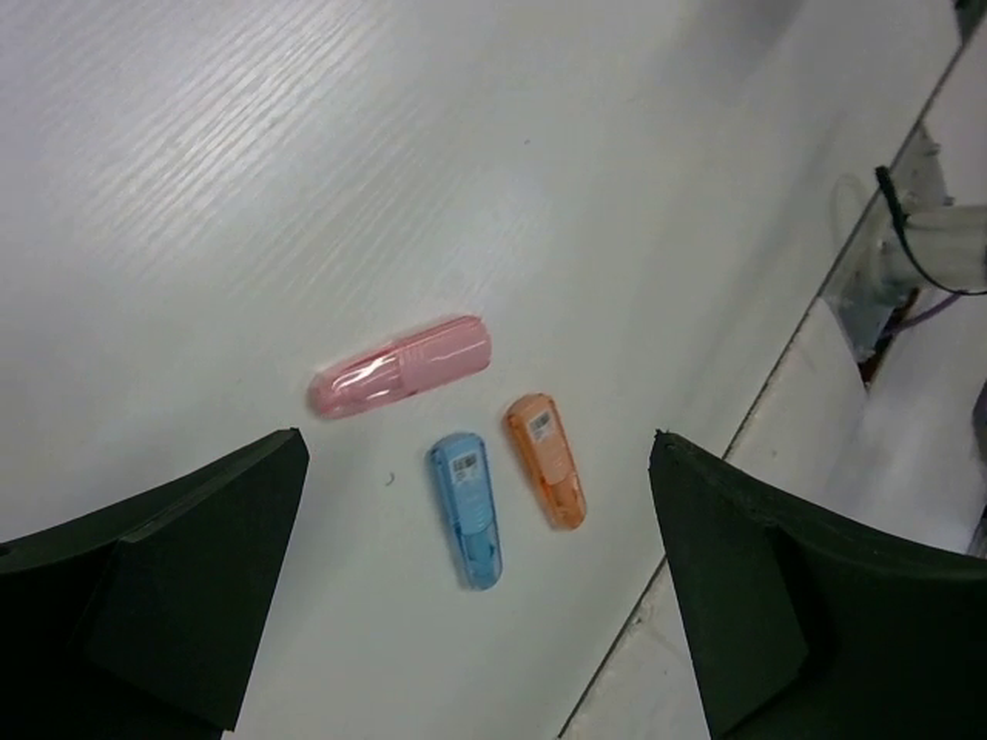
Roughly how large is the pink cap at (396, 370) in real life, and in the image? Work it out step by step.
Actual size ≈ 8.7 cm
Edge pixels: (310, 403), (487, 337)
Size in pixels = √((487 - 310)² + (403 - 337)²) = 189 px
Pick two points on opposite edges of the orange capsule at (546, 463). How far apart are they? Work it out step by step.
Actual size ≈ 2.5 cm
Edge pixels: (528, 470), (570, 454)
Size in pixels = √((570 - 528)² + (470 - 454)²) = 45 px
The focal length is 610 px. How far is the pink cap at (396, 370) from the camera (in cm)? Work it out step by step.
Distance from the camera = focal length · actual size / size in pixels = 610 · 8.7 / 189 = 28.1 cm
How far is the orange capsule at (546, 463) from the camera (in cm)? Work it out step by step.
Distance from the camera = focal length · actual size / size in pixels = 610 · 2.5 / 45 = 33.9 cm
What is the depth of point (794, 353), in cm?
45.7
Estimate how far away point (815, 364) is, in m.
0.474
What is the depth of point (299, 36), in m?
0.233
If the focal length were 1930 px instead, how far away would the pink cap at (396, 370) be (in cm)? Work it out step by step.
Distance from the camera = focal length · actual size / size in pixels = 1930 · 8.7 / 189 = 88.8 cm
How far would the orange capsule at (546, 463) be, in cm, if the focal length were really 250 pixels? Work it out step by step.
Distance from the camera = focal length · actual size / size in pixels = 250 · 2.5 / 45 = 13.9 cm
